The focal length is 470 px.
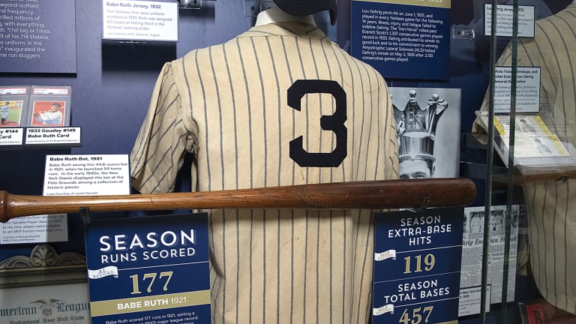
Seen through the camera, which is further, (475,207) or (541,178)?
(475,207)

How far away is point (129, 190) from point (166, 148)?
0.44 ft

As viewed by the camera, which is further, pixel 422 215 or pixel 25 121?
pixel 422 215

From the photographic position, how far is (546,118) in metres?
1.03

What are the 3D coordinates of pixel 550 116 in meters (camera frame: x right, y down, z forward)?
(0.55, -0.10, 1.03)

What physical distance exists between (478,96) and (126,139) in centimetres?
122

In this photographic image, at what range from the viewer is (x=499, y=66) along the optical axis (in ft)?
3.53

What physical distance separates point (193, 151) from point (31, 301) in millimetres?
669

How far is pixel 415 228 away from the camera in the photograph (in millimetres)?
1416

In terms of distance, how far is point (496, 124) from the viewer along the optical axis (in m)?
1.13

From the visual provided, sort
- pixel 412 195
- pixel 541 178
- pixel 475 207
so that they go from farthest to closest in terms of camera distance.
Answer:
pixel 475 207
pixel 412 195
pixel 541 178

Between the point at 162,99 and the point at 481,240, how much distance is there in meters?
1.17

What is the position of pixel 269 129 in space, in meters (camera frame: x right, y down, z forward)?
(-0.05, -0.08, 1.14)

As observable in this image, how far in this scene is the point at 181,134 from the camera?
112 centimetres

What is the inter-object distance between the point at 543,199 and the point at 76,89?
3.99 feet

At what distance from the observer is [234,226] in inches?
45.4

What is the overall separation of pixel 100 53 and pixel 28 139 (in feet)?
1.15

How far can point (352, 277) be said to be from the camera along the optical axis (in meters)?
1.30

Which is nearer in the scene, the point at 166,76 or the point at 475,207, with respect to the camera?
the point at 166,76

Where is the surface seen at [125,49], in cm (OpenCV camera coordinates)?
(-47, -33, 134)

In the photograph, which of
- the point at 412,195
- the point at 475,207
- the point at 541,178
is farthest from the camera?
the point at 475,207

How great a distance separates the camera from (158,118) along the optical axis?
3.80 feet

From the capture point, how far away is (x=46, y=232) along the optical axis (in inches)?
51.8
